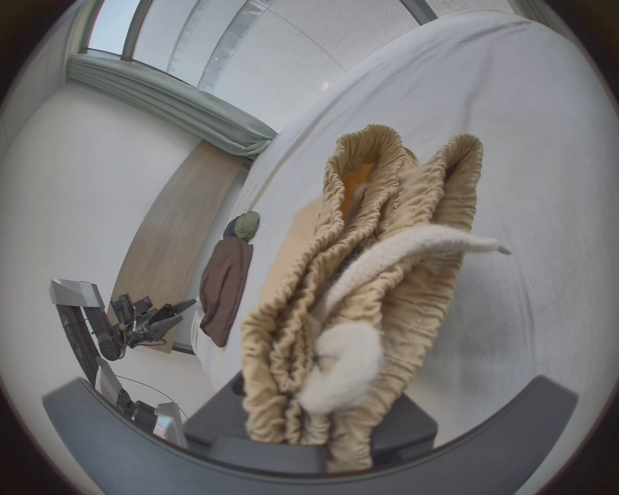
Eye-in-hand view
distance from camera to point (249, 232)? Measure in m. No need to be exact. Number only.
0.50

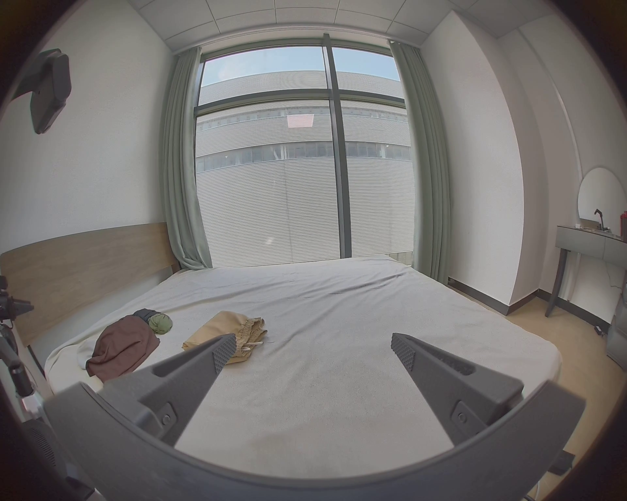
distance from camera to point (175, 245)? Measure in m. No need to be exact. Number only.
1.25

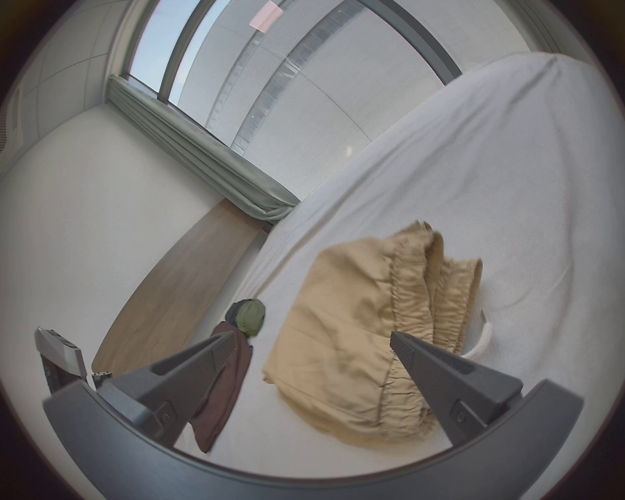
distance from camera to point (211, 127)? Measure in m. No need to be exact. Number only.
1.02

